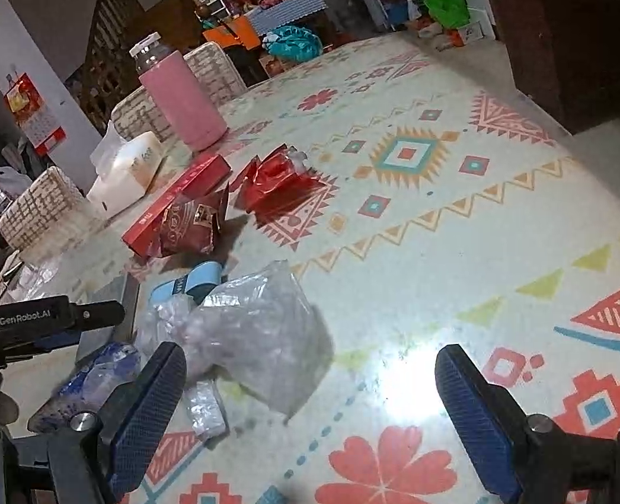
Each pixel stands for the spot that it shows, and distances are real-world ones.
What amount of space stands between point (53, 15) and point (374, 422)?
16.837 feet

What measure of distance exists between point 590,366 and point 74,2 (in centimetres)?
530.3

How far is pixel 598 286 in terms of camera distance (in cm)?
12.2

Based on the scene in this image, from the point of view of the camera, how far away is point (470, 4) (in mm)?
2200

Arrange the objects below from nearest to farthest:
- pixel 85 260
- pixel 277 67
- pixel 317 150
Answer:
pixel 317 150 < pixel 85 260 < pixel 277 67

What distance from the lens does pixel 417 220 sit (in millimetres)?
204

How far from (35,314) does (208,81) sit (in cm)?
86.8

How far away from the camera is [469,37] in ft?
7.62

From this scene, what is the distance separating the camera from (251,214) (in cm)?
29.6

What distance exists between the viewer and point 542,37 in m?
0.98

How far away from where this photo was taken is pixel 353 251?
211 mm

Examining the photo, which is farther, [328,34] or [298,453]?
[328,34]

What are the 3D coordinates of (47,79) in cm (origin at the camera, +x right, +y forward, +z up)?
(-217.7, 218.7, 142.2)

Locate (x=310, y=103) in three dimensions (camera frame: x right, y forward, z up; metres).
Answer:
(0.001, 0.426, 0.184)

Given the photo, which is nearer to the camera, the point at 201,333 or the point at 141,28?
the point at 201,333

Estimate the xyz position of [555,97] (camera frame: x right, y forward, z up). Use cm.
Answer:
(98.4, 112.3, 61.5)

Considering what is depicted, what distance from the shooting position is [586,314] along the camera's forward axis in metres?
0.12

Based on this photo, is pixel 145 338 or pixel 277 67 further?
pixel 277 67

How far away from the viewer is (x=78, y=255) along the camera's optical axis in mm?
475

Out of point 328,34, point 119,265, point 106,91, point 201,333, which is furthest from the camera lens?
point 106,91

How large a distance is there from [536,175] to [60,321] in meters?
0.29

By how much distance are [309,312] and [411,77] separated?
298 mm

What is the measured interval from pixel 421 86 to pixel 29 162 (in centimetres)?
336.0
